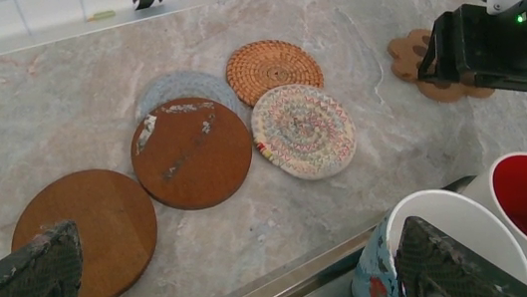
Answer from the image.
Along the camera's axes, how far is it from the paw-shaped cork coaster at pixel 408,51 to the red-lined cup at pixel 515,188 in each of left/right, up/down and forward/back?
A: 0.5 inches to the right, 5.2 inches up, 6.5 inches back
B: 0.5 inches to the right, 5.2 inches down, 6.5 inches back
B: 0.5 inches to the right, 5.2 inches down, 6.5 inches back
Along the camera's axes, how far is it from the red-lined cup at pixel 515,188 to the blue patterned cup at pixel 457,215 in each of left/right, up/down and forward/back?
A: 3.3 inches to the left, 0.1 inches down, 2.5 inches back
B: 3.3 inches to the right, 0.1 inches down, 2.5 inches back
A: 3.3 inches to the left, 0.1 inches down, 2.5 inches back
